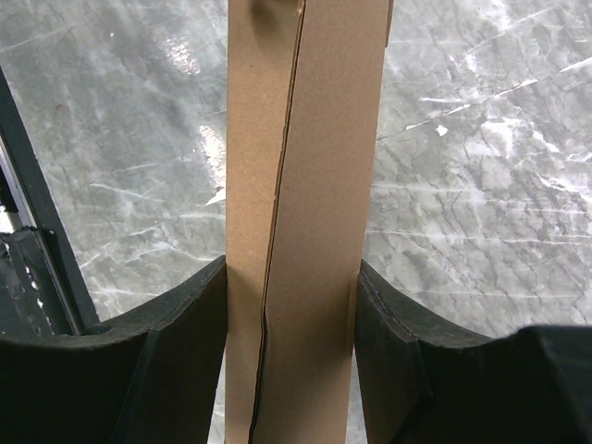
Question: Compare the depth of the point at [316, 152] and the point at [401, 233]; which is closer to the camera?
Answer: point at [316, 152]

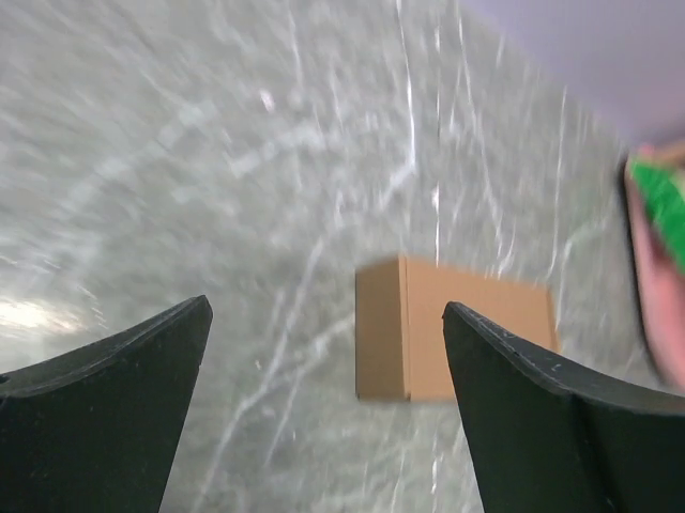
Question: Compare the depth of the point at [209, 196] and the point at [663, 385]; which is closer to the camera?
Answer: point at [209, 196]

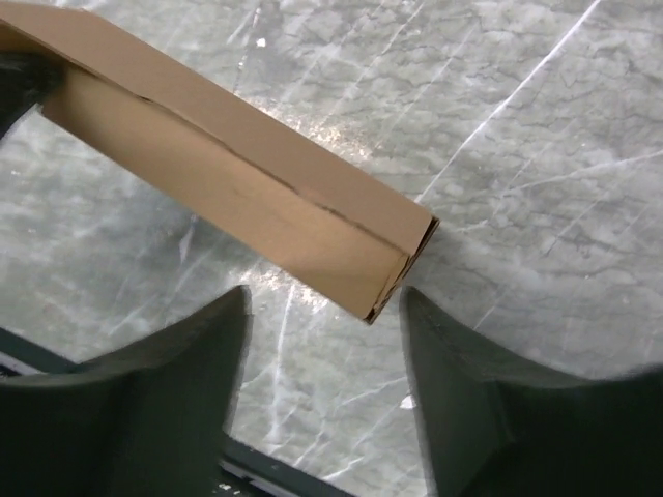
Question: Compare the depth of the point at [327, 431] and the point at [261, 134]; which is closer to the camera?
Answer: point at [261, 134]

